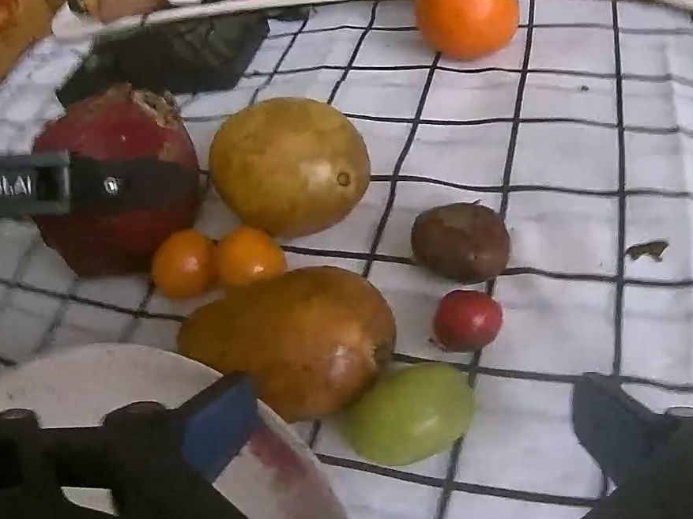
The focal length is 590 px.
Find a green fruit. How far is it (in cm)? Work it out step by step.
Position in the image: (420, 409)
Edge pixels: (349, 444), (469, 387)
Size in the image = sqrt((469 - 349)**2 + (444 - 387)**2) = 133 px
Actual size ~ 3.9 cm
Distance = focal length * actual size / size in the image = 590 * 3.9 / 133 = 17.3 cm
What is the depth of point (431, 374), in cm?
16.9
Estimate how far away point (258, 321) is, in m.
0.17
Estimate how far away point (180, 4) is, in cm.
37.0
